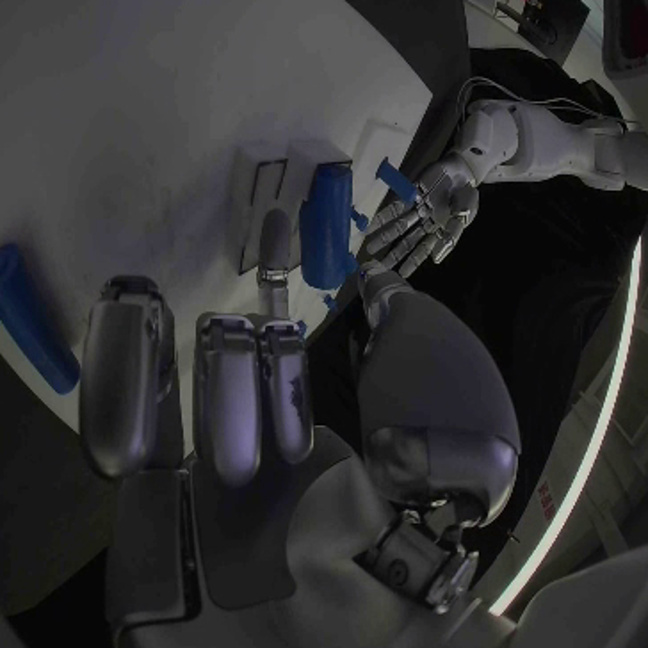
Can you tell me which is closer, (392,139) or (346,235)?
(346,235)

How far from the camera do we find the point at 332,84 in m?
0.10

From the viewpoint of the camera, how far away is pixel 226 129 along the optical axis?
7.5cm

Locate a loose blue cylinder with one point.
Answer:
[27, 317]

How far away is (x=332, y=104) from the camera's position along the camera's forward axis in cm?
11.2

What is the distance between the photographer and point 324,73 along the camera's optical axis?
93mm

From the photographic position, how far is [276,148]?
0.10m

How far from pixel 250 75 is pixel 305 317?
307mm

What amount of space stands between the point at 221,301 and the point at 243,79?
0.353 ft

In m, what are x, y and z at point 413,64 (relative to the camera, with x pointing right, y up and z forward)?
(0.082, 0.177, 0.151)

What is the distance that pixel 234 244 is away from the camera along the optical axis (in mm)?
115

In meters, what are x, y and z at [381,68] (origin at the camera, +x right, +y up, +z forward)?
(0.042, 0.137, 0.123)

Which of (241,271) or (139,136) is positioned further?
(241,271)

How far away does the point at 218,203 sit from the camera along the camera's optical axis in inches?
3.77

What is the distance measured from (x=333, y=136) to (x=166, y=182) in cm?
10.6

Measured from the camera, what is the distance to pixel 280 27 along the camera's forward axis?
6.1cm

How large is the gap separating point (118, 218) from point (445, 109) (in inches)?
18.68

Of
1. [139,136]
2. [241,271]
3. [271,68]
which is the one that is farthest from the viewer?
[241,271]
